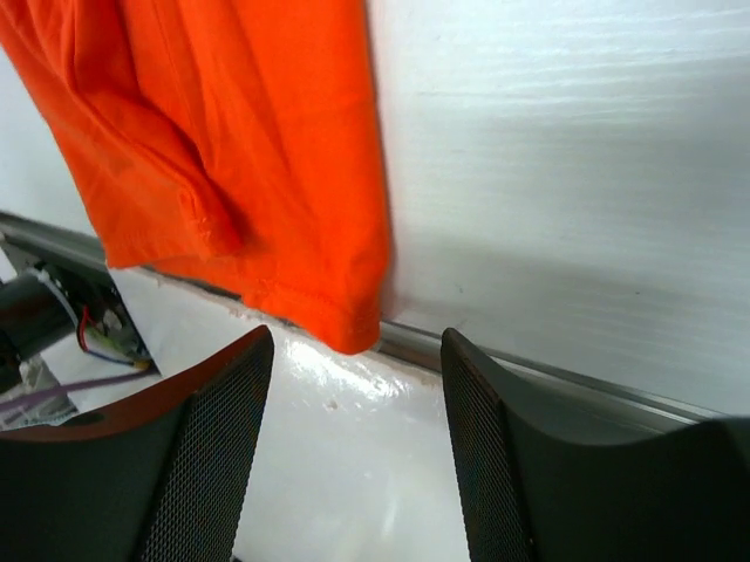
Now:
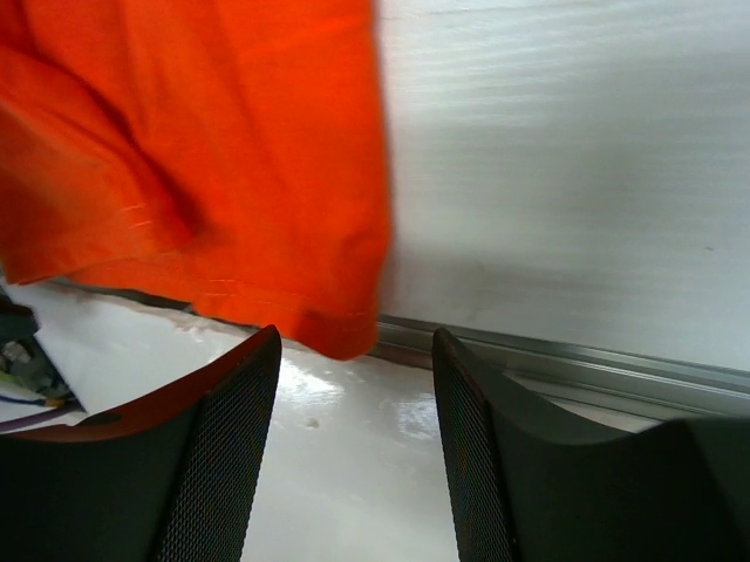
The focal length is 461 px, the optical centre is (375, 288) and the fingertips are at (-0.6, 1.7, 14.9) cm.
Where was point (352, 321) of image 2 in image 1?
[358, 323]
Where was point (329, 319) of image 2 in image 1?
[341, 319]
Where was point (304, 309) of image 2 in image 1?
[322, 309]
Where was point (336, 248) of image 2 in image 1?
[347, 263]
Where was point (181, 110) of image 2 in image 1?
[236, 149]
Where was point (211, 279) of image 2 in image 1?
[256, 278]
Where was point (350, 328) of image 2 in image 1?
[356, 329]
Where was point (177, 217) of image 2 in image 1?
[231, 229]
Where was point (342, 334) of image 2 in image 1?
[350, 333]
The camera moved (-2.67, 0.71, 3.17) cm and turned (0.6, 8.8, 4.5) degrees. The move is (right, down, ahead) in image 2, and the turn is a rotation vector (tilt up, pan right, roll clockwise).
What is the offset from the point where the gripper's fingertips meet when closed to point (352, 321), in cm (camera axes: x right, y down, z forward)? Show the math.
Match in image 1: (358, 323)
Lens distortion: small
Without the rotation = (358, 323) rotated by (-0.6, -8.8, -4.5) degrees = (289, 333)
Shift in x = 289 - 352 = -63 px
Pixels from centre = 289 - 375 = -86 px
Depth = (focal length * move right - pixels from centre * move ahead) / shift = (461 * (-2.67) - (-86) * 3.17) / (-63) = (-1230.87 - (-272.62)) / (-63) = -958.25 / (-63) = 15.2 cm
Right of the camera = (x - centre x) * depth / focal length = (352 - 375) * 15.2 / 461 = -0.8 cm
Down from the camera = (y - centre y) * depth / focal length = (321 - 288) * 15.2 / 461 = 1.1 cm
From the fingertips = (right, down, depth) - fingertips = (-0.8, 1.1, 15.2) - (-0.6, 1.7, 14.9) = (-0.2, -0.6, 0.3) cm
Between the fingers? maybe
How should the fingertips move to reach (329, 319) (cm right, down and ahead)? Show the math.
Match in image 1: (341, 319)
Lens distortion: small
Without the rotation = (341, 319) rotated by (-0.6, -8.8, -4.5) degrees = (271, 330)
Shift in x = 271 - 329 = -58 px
Pixels from centre = 271 - 375 = -104 px
Depth = (focal length * move right - pixels from centre * move ahead) / shift = (461 * (-2.67) - (-104) * 3.17) / (-58) = (-1230.87 - (-329.68)) / (-58) = -901.19 / (-58) = 15.5 cm
Right of the camera = (x - centre x) * depth / focal length = (329 - 375) * 15.5 / 461 = -1.5 cm
Down from the camera = (y - centre y) * depth / focal length = (319 - 288) * 15.5 / 461 = 1.0 cm
From the fingertips = (right, down, depth) - fingertips = (-1.5, 1.0, 15.5) - (-0.6, 1.7, 14.9) = (-0.9, -0.7, 0.6) cm
Between the fingers? maybe
